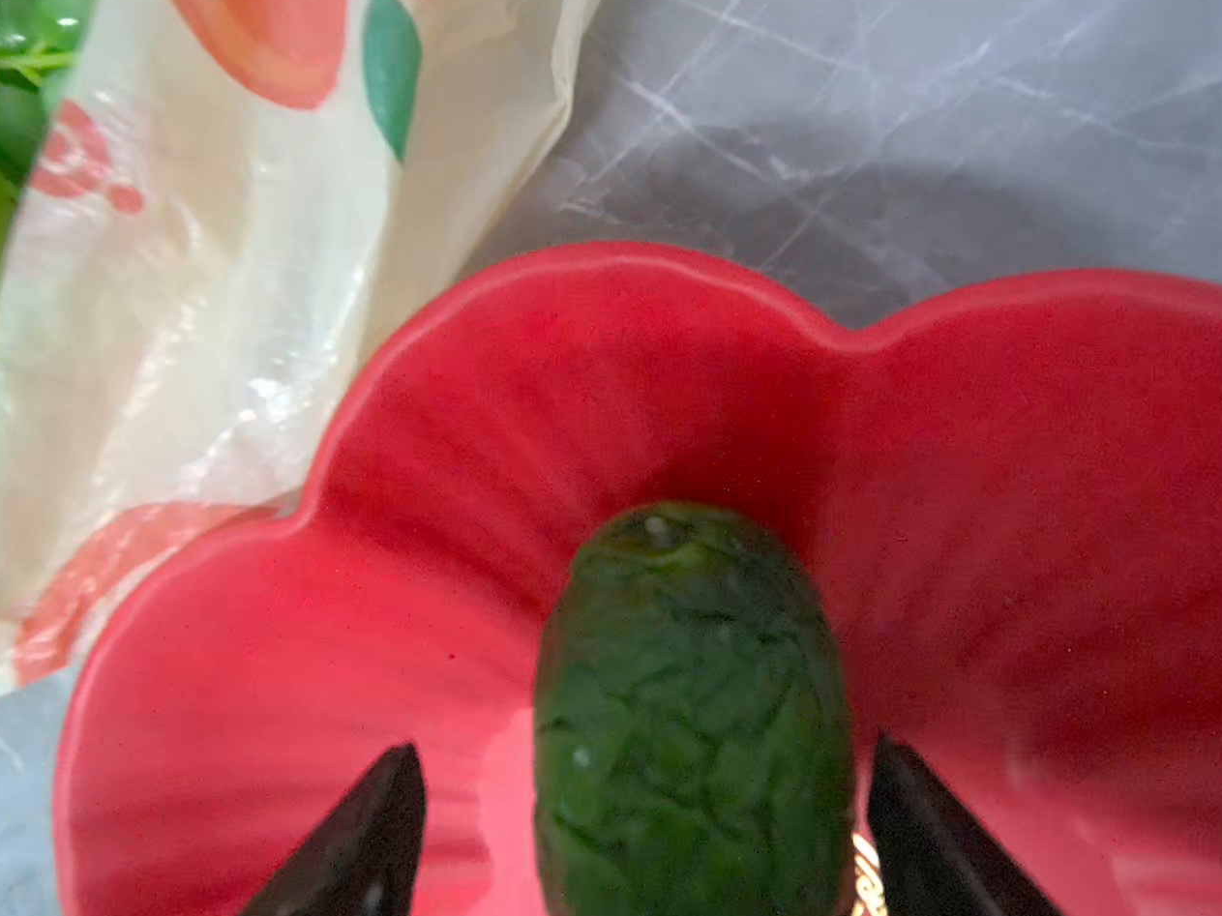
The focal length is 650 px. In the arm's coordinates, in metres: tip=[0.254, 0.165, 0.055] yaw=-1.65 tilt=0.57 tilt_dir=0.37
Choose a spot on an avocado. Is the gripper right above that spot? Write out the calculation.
Avocado: pixel (689, 752)
Going straight down, the gripper lands at: (631, 778)
Error right in the picture ≈ 0.011 m
Error up in the picture ≈ 0.010 m
Picture right, in the arm's axes = (cos(yaw), sin(yaw)) = (cos(-1.65), sin(-1.65)) = (-0.079, -0.997)
Picture up, in the arm's axes = (-sin(yaw), cos(yaw)) = (0.997, -0.079)
Move = error right * picture right + error up * picture up = 0.011 * (-0.079, -0.997) + 0.010 * (0.997, -0.079) = (0.009, -0.012) m
New position = tip + move = (0.254, 0.165) + (0.009, -0.012) = (0.263, 0.153) m
Length of the move = sqrt(0.009^2 + (-0.012)^2) = 0.015 m
Lined up (within 0.02 m)? 0.015 < 0.02, so yes
